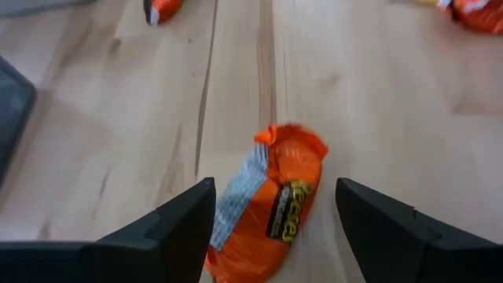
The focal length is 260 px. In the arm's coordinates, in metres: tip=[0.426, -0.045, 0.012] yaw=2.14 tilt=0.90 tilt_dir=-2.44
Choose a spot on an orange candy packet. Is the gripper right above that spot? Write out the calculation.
Orange candy packet: pixel (264, 203)
Going straight down, the gripper lands at: (277, 188)
Gap right in the image: about -0.006 m
Gap up in the image: about -0.007 m
Image right, in the arm's axes = (cos(yaw), sin(yaw)) = (cos(2.14), sin(2.14)) = (-0.539, 0.842)
Image up, in the arm's axes = (-sin(yaw), cos(yaw)) = (-0.842, -0.539)
Move = gap right * image right + gap up * image up = -0.006 * (-0.539, 0.842) + (-0.007) * (-0.842, -0.539) = (0.009, -0.001) m
Goal = tip + move = (0.426, -0.045) + (0.009, -0.001) = (0.435, -0.046) m
Length of the move = sqrt(0.009^2 + (-0.001)^2) = 0.009 m
Lined up (within 0.02 m)? 0.009 < 0.02, so yes
